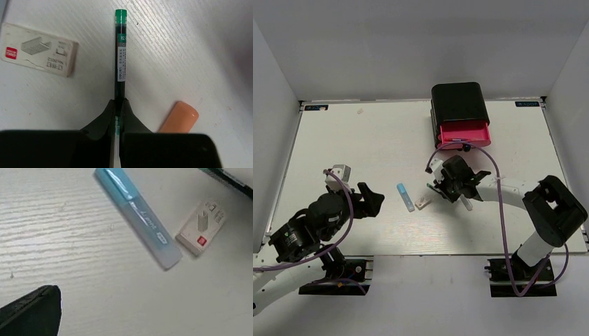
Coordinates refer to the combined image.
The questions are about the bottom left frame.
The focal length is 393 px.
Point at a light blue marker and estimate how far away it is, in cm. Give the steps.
Pixel: (138, 213)
Edges: (127, 221), (148, 206)
Span in pixels = sqrt((148 - 127)^2 + (221 - 206)^2) = 26 px
True span: about 2.5 cm
Distance = focal length * true span / span in pixels = 393 * 2.5 / 26 = 37.8 cm
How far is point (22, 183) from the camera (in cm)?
34.5
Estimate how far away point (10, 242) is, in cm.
32.9
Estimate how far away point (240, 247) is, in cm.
42.3
